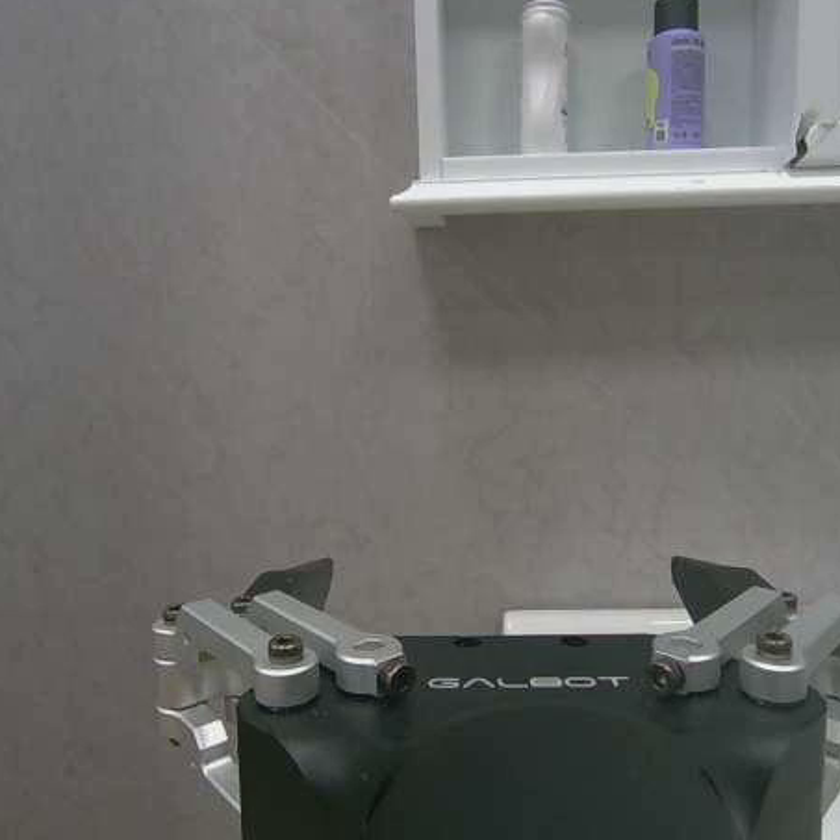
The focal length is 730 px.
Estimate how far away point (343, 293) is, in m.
0.674
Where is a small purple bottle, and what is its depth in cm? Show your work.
Pixel: (675, 56)
Endpoints: (648, 71), (703, 71)
Size in pixels = 703 - 648 = 55 px
Real size ≈ 4.2 cm
Distance from the camera = focal length × real size / size in pixels = 730 × 4.2 / 55 = 55.7 cm
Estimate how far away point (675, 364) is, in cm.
66.7
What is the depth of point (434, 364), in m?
0.679
